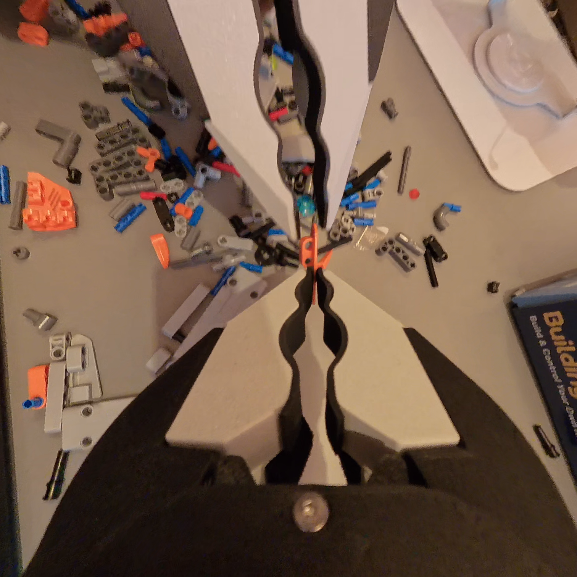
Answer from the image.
How much distance separates the camera from pixel column 540, row 355?
A. 31cm
B. 22cm
C. 15cm
D. 45cm
Answer: B
What distance is pixel column 490, row 113 from the camera at?
A. 18cm
B. 12cm
C. 27cm
D. 42cm
Answer: C
Which of pixel column 145, row 418 and pixel column 26, row 411 is at the front, depth-wise?
A. pixel column 26, row 411
B. pixel column 145, row 418
Answer: B
How far off is pixel column 572, row 128 from whoever took this picture?
A. 6cm
B. 13cm
C. 28cm
Answer: C
How far is pixel column 539, row 365 from where the picture was taken?
A. 12cm
B. 22cm
C. 41cm
Answer: B
Estimate the camera's range to pixel column 34, row 429.
A. 29cm
B. 18cm
Answer: B
Between pixel column 490, row 113 and pixel column 145, row 418, how far is it?
A. 35cm
B. 70cm
C. 50cm
Answer: A
